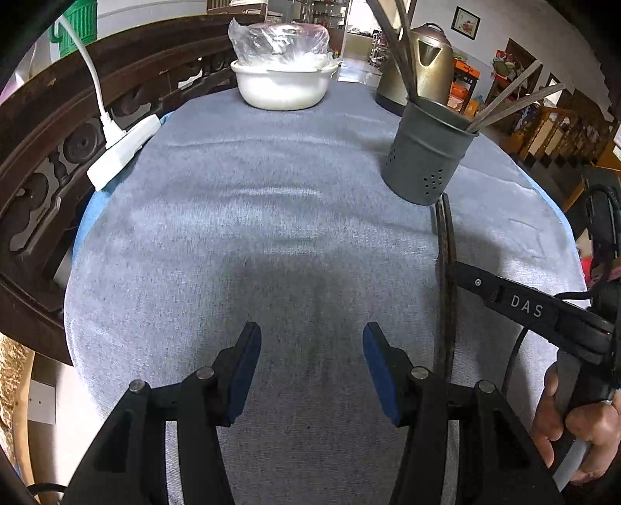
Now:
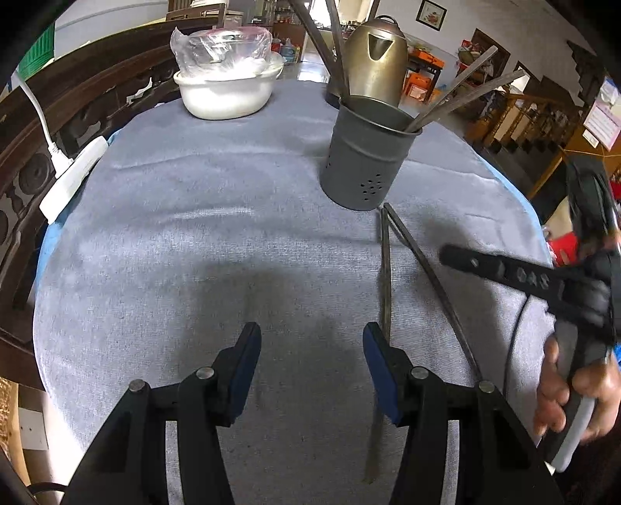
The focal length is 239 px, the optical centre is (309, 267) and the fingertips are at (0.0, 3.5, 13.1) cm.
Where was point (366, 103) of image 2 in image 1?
[426, 103]
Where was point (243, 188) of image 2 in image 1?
[309, 173]
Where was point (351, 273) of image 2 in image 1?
[414, 260]
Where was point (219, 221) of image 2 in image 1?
[288, 199]
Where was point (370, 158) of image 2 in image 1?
[434, 153]
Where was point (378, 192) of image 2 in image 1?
[438, 187]
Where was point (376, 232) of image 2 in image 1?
[433, 226]
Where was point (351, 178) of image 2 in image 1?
[414, 171]
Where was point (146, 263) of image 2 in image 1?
[208, 233]
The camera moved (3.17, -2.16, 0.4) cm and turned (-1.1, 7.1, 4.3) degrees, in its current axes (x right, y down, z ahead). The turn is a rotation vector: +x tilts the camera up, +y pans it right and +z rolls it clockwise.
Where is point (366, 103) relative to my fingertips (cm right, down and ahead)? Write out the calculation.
Same point in image 1: (426, 103)
Lens distortion: too large to triangulate
Depth by eye ~ 20.0 cm
Right of the camera ~ 5.8 cm
Down from the camera ~ -16.9 cm
From the fingertips = (right, down, depth) - fingertips = (5.8, -16.9, 20.0) - (0.0, 3.5, 13.1) = (5.8, -20.4, 6.9) cm
Between the fingers? no
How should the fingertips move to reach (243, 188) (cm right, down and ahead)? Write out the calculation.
Same point in image 1: (309, 173)
Lens distortion: too large to triangulate
Depth by eye ~ 23.4 cm
Right of the camera ~ -7.0 cm
Down from the camera ~ -8.2 cm
From the fingertips = (right, down, depth) - fingertips = (-7.0, -8.2, 23.4) - (0.0, 3.5, 13.1) = (-7.0, -11.7, 10.3) cm
Between the fingers? no
